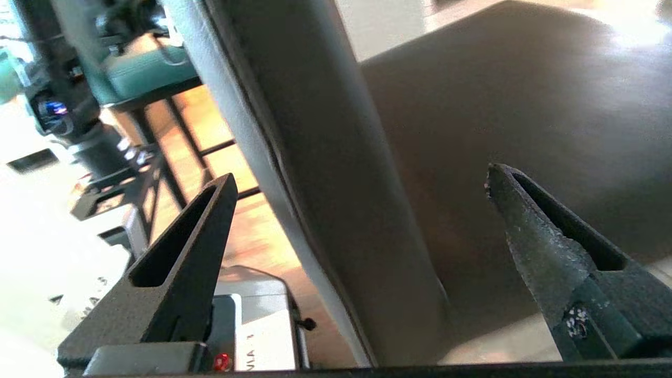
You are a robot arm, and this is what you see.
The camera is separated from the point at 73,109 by 53.6 centimetres.
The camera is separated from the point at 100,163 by 57.0 centimetres.
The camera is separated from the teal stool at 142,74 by 71.5 centimetres.
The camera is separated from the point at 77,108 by 54.2 centimetres.
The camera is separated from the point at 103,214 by 51.5 centimetres.
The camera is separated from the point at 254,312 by 57.1 centimetres.
